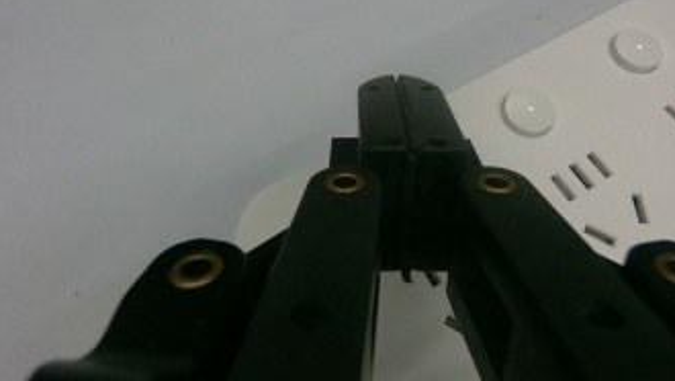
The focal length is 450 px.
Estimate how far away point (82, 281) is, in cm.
13.6
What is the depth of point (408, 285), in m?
0.10
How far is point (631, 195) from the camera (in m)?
0.12
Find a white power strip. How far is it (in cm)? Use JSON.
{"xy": [639, 115], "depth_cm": 12.7}
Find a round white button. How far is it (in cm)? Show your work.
Location: (528, 107)
Edges: (504, 112), (555, 112)
Apparent span = 555 - 504 = 51 px
Actual span ≈ 1.5 cm
Distance from the camera = focal length · actual span / apparent span = 450 · 1.5 / 51 = 13.2 cm
